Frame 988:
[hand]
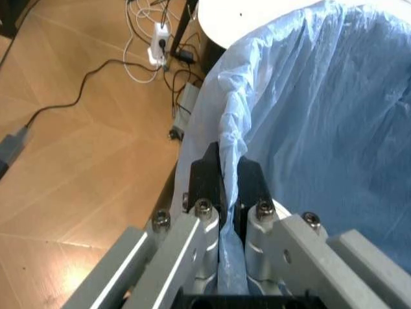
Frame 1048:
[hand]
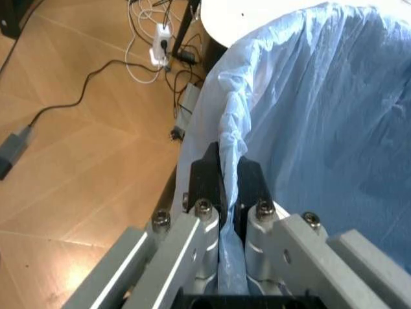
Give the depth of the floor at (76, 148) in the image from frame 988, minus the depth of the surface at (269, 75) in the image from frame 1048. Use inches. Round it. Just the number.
27
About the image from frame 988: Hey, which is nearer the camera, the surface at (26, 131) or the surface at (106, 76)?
surface at (26, 131)
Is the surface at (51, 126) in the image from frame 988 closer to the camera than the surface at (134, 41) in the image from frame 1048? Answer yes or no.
yes
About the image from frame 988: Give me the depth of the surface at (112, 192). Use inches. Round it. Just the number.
33
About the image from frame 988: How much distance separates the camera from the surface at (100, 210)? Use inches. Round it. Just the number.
31
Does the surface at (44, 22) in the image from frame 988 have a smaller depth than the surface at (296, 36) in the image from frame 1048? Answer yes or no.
no
